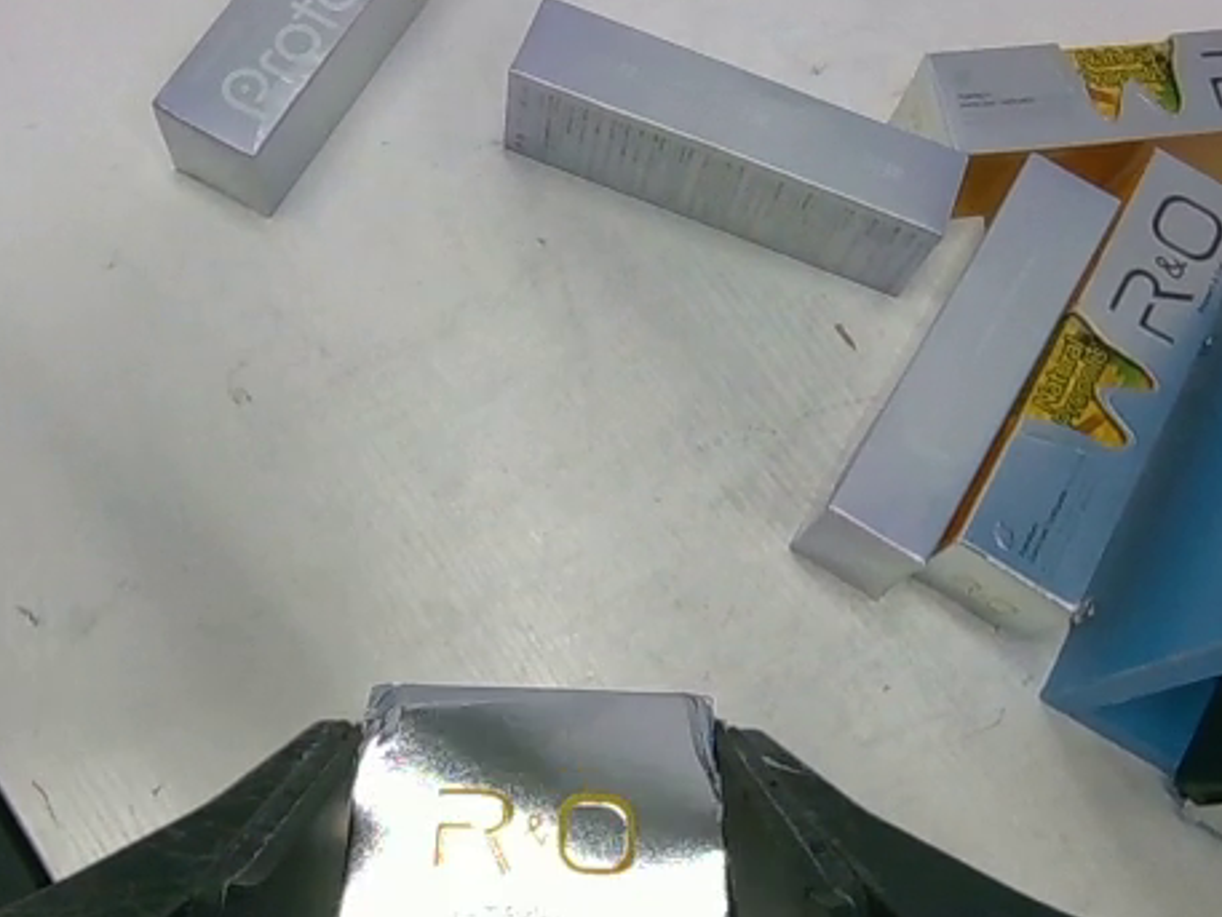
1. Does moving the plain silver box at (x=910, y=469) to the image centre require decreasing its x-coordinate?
yes
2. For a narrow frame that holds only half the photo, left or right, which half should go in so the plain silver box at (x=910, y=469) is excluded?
left
